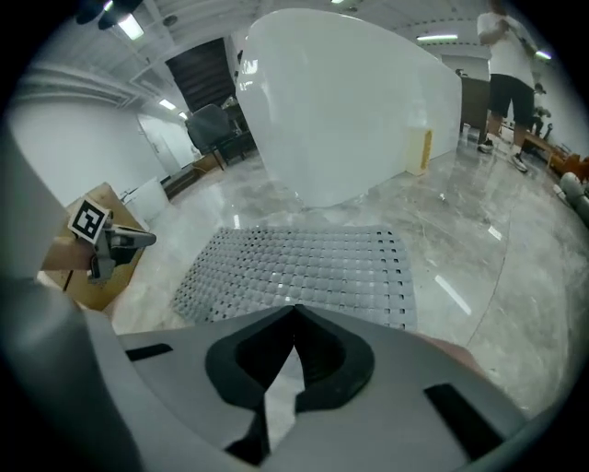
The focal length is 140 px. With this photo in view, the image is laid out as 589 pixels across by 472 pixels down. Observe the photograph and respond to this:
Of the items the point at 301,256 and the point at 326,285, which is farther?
the point at 301,256

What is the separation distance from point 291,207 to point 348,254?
297mm

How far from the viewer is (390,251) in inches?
11.28

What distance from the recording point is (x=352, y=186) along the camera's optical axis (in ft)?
1.476

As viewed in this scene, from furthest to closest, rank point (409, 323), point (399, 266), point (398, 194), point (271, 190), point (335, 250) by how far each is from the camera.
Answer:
point (271, 190), point (398, 194), point (335, 250), point (399, 266), point (409, 323)

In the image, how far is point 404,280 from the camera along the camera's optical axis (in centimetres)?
23.2

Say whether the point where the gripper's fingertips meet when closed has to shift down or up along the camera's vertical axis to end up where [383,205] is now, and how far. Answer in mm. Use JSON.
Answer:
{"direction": "up", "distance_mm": 153}

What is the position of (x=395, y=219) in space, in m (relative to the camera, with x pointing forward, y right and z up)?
(0.348, 0.284, 0.047)

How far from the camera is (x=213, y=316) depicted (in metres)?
0.216

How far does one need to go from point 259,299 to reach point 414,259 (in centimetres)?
33.6

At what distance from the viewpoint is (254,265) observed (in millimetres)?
339

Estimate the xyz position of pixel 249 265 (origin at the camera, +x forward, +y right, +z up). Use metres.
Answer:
(0.331, -0.114, -0.074)

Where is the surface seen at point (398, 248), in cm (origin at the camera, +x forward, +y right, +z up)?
(28.5, 24.3, -2.9)

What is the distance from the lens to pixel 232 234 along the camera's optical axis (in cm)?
50.4

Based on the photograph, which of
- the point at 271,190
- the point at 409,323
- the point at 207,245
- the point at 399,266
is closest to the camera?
the point at 409,323

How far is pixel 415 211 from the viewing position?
1.131ft

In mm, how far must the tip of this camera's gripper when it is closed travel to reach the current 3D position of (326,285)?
192

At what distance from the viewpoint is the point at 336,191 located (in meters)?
0.438

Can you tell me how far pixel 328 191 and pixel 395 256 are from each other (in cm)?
27.5

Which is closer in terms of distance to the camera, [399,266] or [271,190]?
[399,266]

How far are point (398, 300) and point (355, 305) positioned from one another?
111mm

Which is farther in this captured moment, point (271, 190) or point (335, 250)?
point (271, 190)

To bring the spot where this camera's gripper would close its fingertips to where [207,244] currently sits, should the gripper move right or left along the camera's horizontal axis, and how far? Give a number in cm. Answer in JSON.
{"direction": "left", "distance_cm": 35.3}

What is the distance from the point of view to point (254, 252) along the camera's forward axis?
0.397m

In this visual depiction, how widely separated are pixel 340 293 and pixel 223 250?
40.3cm

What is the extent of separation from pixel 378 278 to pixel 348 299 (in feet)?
0.327

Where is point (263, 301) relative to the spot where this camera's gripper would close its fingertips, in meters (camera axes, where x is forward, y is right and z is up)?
(0.112, -0.047, -0.057)
